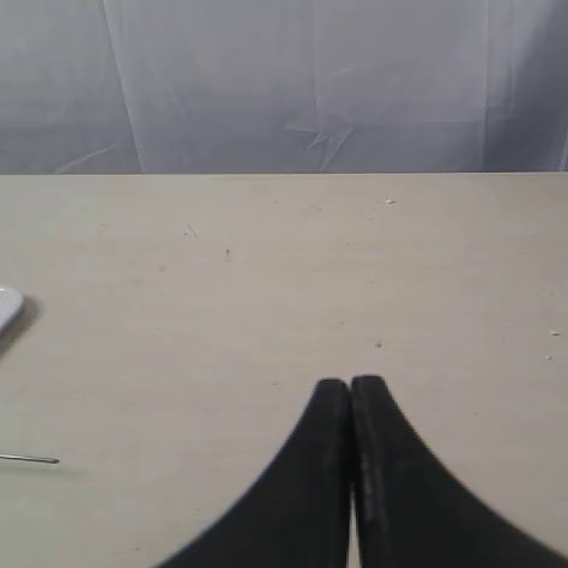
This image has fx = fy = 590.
in-hand camera vertical offset from the gripper's centerline to the thin metal skewer	Down by 0.15 m.
fingertip approach offset of the thin metal skewer	0.18 m.
L/R of the thin metal skewer w.r.t. gripper	Left.
